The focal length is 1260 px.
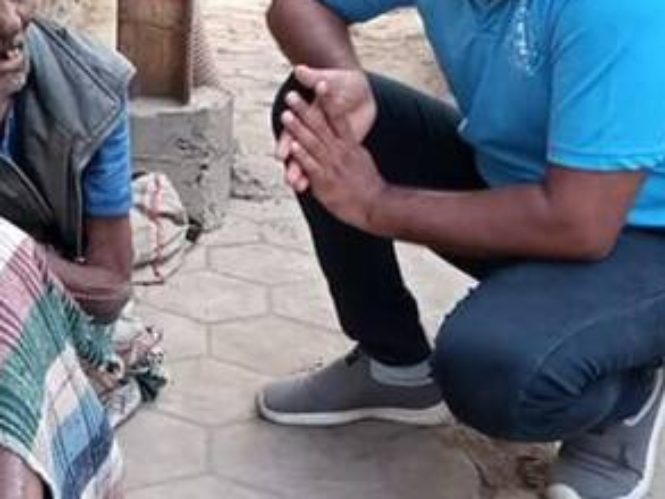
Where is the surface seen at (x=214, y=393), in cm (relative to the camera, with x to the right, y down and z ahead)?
(-24, 30, 257)

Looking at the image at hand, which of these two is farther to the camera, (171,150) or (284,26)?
(171,150)

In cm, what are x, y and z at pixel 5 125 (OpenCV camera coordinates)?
(-53, -20, 201)

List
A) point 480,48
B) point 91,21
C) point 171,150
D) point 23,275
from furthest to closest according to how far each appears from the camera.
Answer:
point 91,21
point 171,150
point 480,48
point 23,275

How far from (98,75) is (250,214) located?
68.7 inches

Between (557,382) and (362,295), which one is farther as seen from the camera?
(362,295)

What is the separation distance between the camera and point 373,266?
2377 millimetres

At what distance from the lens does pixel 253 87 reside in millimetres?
5867

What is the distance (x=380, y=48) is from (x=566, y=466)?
5.03 metres

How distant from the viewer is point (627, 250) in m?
2.10

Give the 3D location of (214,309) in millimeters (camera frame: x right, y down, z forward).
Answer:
(-284, 145, 3016)

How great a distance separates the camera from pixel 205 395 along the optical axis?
256 centimetres

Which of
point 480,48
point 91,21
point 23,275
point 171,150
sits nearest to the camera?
point 23,275

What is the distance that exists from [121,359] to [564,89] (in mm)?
993

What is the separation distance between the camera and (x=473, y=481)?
2.32 meters

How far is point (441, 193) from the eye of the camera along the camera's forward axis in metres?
2.03

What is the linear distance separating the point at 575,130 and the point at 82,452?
865 mm

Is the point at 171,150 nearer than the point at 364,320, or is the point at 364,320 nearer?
the point at 364,320

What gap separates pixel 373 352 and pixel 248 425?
0.28 metres

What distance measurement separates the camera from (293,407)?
8.08 ft

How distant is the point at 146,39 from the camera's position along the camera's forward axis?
354 cm

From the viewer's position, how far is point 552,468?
7.75 ft

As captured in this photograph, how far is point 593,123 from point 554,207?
0.14 m
